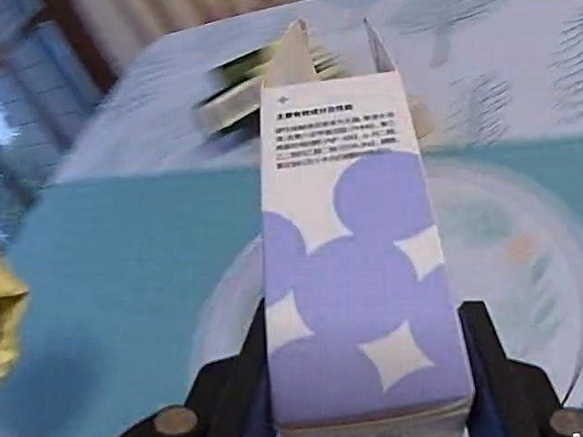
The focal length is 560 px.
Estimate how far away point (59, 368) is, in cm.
29.4
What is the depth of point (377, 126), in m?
0.122
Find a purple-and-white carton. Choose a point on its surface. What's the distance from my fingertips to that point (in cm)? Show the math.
Where the fingertips would meet: at (374, 323), depth ≈ 12.9 cm
Purple-and-white carton: at (357, 272), depth ≈ 10.0 cm
Ahead = object depth - fingertip depth = 10.0 - 12.9 = -2.9 cm
Right of the fingertips ≈ -0.3 cm
Down from the fingertips ≈ -1.8 cm
Distance = √(ahead² + right² + down²) = √((-2.9)² + (-0.3)² + (-1.8)²) = 3.4 cm
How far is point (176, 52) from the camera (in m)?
0.560
